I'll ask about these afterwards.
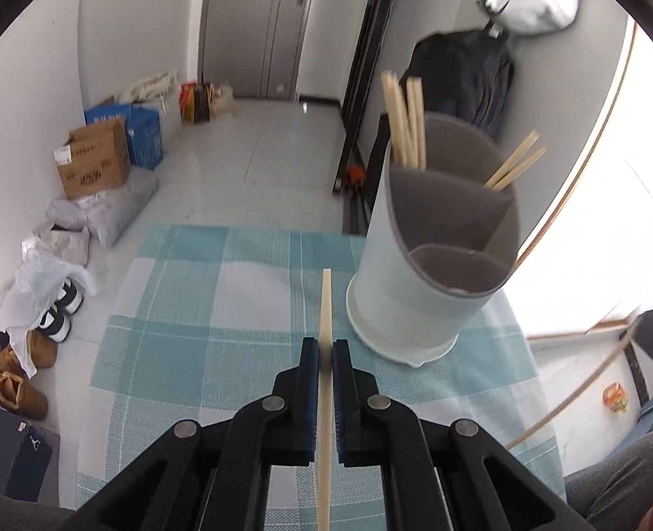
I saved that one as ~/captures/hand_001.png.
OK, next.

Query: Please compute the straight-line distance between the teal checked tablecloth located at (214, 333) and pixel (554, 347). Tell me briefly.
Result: About 118.4 cm apart.
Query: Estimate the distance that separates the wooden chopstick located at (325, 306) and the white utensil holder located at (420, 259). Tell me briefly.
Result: It's about 7.4 cm.
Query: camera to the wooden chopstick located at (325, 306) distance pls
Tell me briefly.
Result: Somewhere near 13.1 cm.
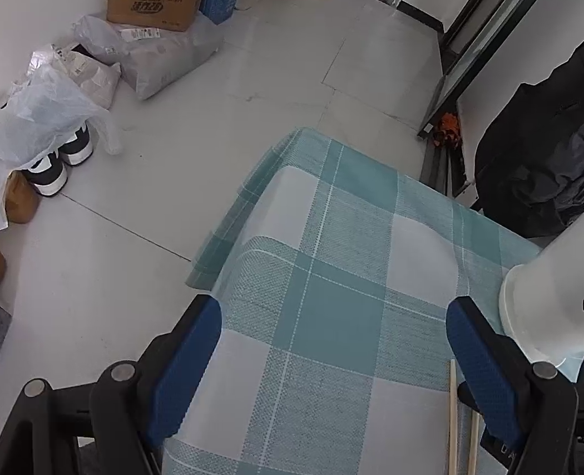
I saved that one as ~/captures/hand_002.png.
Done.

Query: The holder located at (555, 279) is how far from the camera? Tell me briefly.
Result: Roughly 21.3 cm from the viewpoint.
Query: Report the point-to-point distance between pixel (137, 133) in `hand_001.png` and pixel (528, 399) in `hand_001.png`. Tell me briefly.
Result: Around 136.7 cm.
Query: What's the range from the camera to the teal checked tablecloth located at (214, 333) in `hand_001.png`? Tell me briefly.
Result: Approximately 22.0 cm.
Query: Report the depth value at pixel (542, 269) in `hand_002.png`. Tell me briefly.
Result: Somewhere near 23.5 cm.
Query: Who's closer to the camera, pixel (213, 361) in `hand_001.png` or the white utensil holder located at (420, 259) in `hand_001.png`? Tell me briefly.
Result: The white utensil holder located at (420, 259) in `hand_001.png`, by the look of it.
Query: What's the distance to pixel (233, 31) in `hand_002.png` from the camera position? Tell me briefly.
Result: About 110.9 cm.
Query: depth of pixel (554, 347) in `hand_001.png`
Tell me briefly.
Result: About 80.9 cm from the camera.
